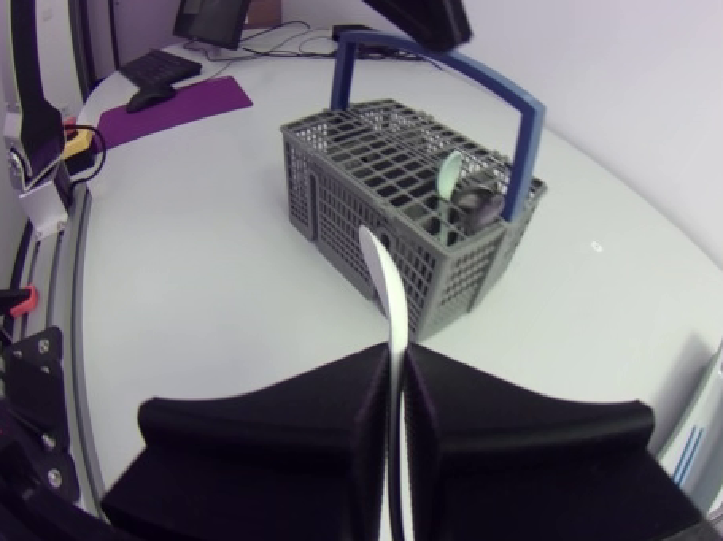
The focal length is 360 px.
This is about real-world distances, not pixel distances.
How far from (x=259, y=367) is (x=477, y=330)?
19.9 cm

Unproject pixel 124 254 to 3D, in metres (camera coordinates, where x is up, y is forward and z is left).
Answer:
(0.015, 0.362, 0.282)

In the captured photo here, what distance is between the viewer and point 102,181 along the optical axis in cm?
46.2

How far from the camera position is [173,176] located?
46.9cm

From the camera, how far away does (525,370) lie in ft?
0.970

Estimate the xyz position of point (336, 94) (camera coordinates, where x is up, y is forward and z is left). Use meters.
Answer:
(0.178, 0.337, 0.029)

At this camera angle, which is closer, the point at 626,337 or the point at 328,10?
the point at 626,337

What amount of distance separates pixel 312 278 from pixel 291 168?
0.111 m

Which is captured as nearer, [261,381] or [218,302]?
[261,381]

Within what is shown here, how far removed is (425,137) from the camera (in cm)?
32.6

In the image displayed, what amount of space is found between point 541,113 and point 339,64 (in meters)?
0.207

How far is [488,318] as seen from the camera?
13.18 inches

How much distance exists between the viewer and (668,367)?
0.289m

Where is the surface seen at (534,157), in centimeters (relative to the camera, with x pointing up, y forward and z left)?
(7.6, 21.4, -11.5)

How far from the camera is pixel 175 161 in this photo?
49.7 cm

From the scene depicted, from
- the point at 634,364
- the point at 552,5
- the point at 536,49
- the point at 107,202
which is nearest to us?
the point at 634,364

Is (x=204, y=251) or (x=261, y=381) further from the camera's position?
(x=204, y=251)

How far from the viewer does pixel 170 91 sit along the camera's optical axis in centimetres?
66.9

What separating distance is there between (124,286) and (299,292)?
0.655ft

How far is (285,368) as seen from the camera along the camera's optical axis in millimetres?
290

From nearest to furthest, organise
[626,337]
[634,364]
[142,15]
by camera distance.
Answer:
1. [634,364]
2. [626,337]
3. [142,15]

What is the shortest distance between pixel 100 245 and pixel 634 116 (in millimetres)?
891

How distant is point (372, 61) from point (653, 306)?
3.033 feet
